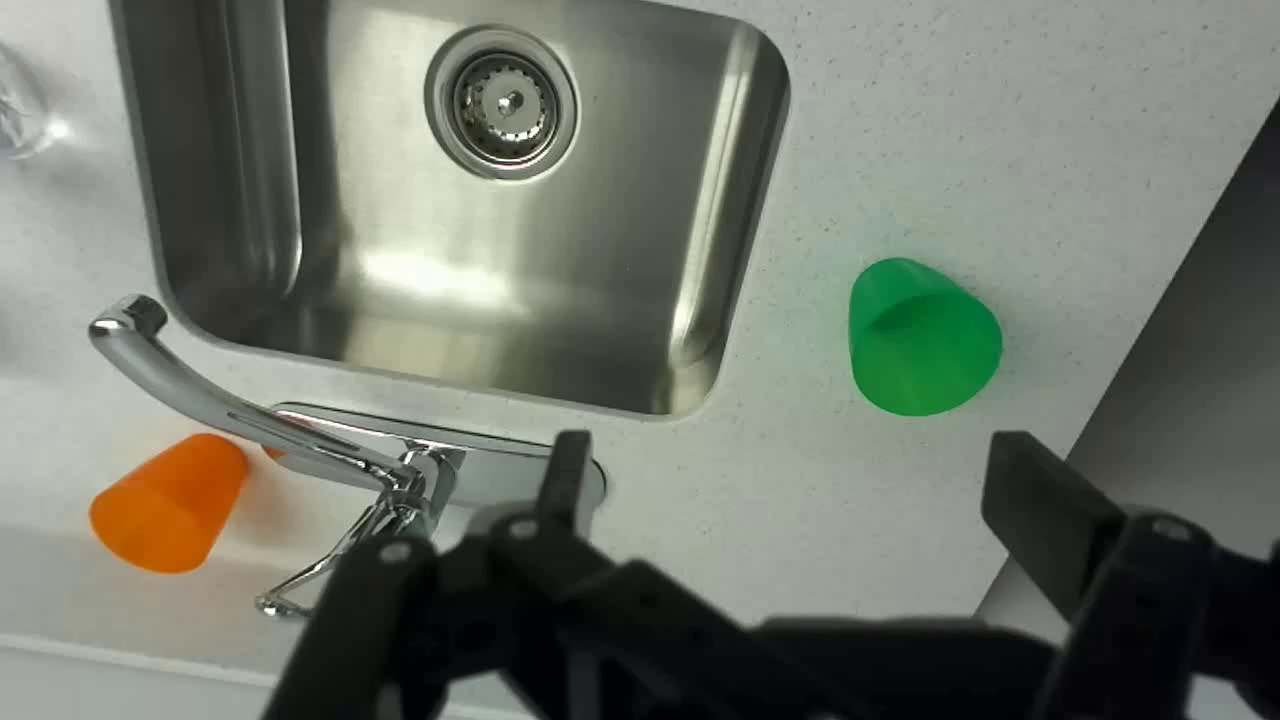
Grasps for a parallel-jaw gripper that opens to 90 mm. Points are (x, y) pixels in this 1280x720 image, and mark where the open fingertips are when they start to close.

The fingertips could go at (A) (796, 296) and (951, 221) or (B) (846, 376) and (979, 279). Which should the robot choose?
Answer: B

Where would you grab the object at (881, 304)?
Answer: [[840, 366], [984, 291]]

